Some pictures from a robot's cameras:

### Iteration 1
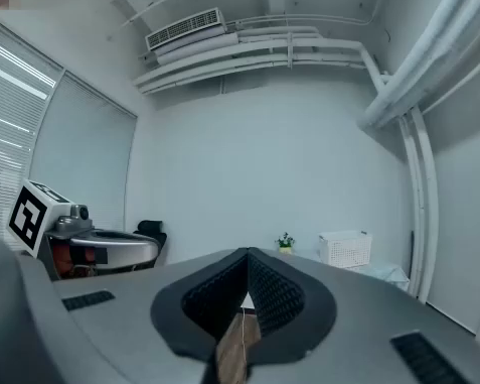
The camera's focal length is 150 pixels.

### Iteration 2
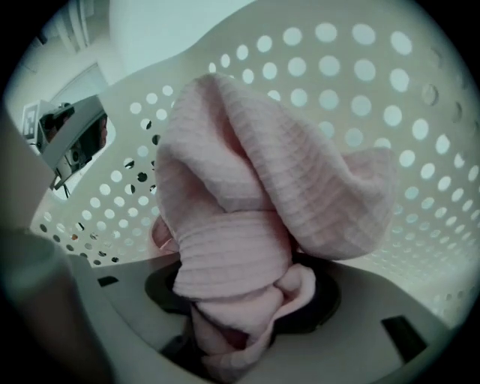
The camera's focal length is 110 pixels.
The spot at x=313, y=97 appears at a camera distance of 0.2 m.
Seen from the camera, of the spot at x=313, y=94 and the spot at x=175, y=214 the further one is the spot at x=313, y=94.
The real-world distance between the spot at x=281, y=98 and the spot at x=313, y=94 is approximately 0.1 m.
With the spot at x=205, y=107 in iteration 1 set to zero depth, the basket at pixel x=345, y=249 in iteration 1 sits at -0.9 m.
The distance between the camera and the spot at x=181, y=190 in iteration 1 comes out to 1.8 m.
